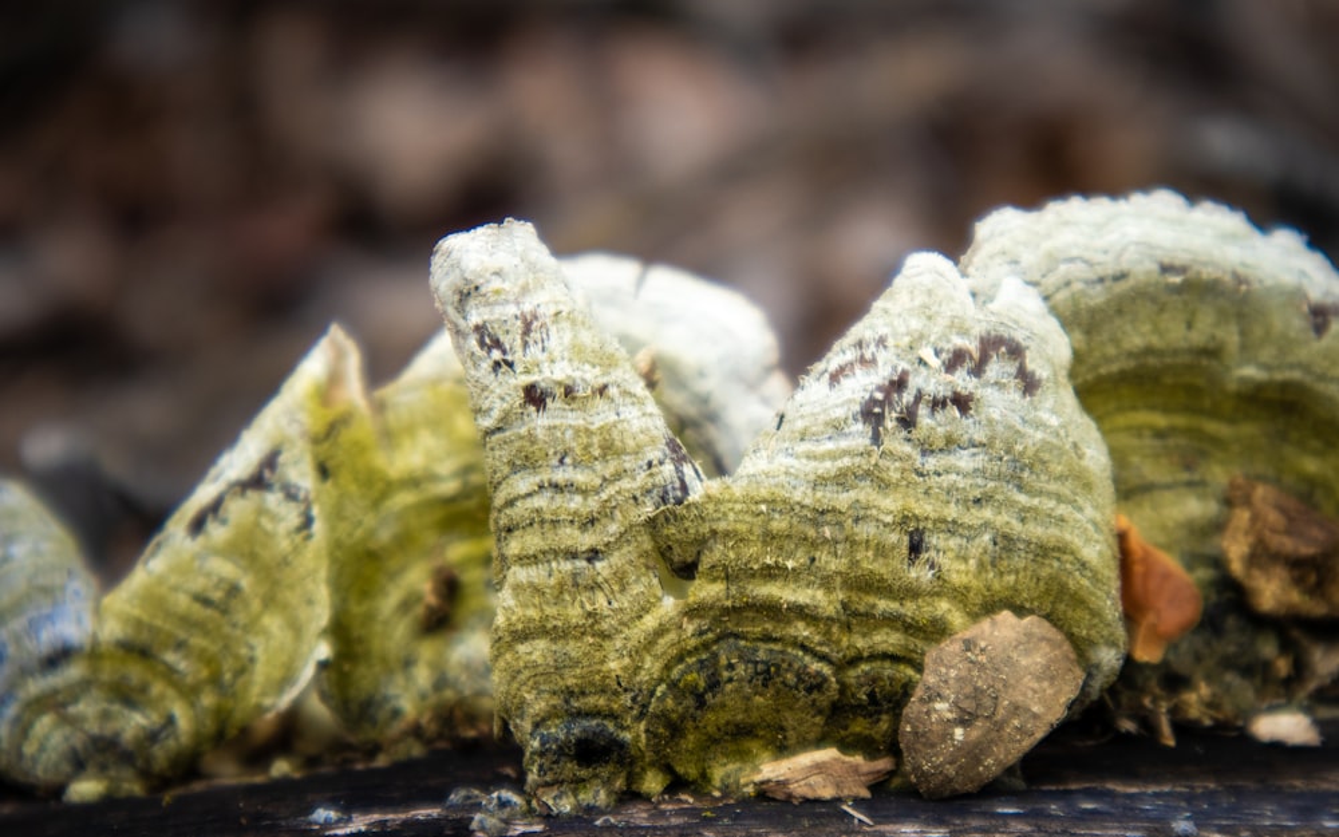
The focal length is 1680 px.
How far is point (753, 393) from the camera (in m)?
0.12
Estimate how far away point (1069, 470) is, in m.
0.11
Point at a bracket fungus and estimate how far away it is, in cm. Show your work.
Location: (775, 537)
Edge pixels: (497, 548), (1113, 500)
Span in the image = sqrt((1113 - 497)^2 + (548 - 500)^2) = 618 px
True span ≈ 3.8 cm
Distance = focal length * true span / span in the image = 1680 * 3.8 / 618 = 10.3 cm
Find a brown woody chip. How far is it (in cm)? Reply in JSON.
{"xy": [821, 776], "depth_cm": 10.6}
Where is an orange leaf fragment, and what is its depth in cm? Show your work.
Location: (1153, 595)
Edge pixels: (1125, 516), (1161, 659)
Span in the image = sqrt((1161 - 1125)^2 + (659 - 516)^2) = 147 px
True span ≈ 1.0 cm
Distance = focal length * true span / span in the image = 1680 * 1.0 / 147 = 11.4 cm
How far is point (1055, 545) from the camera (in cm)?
10.5
